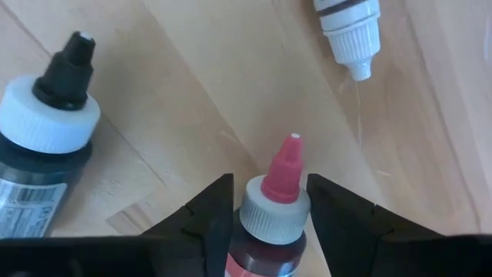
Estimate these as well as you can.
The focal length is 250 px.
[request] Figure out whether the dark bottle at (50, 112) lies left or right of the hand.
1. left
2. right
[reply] 1
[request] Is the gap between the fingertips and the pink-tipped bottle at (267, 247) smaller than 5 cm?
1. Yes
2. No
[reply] 1
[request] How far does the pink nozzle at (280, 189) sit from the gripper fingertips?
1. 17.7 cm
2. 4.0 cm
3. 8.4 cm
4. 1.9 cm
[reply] 4
